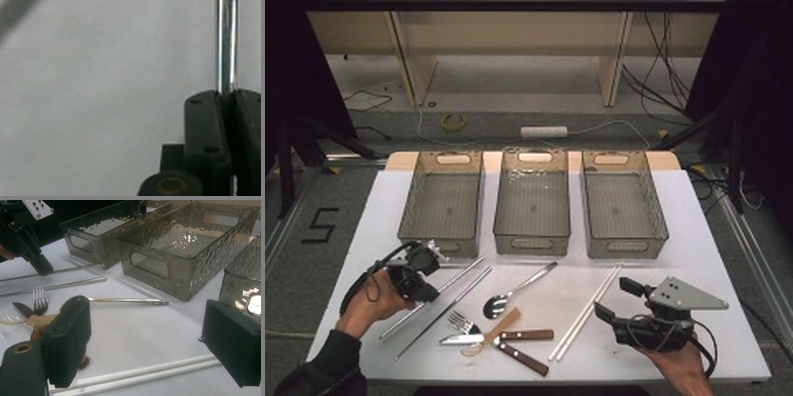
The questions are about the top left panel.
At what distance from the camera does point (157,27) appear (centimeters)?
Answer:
12.0
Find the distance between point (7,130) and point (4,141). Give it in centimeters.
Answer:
0.4
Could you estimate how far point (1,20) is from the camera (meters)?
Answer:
0.127
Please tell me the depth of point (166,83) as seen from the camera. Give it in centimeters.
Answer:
12.0
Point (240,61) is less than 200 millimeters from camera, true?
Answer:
Yes
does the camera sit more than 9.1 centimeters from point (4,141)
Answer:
Yes
